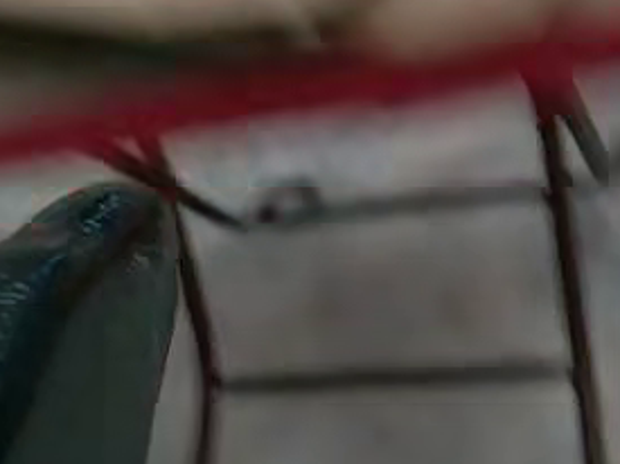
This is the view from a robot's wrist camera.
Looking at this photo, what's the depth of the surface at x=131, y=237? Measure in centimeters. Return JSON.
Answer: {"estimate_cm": 8.5}
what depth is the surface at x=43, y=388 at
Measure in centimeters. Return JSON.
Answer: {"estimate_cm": 6.4}
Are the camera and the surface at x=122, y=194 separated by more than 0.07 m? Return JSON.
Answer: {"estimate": true}
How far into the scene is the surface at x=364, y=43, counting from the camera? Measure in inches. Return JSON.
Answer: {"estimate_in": 7.7}
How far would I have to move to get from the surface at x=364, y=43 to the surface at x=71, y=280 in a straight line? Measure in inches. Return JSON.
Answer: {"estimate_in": 5.3}
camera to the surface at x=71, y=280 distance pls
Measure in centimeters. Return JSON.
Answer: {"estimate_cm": 7.3}
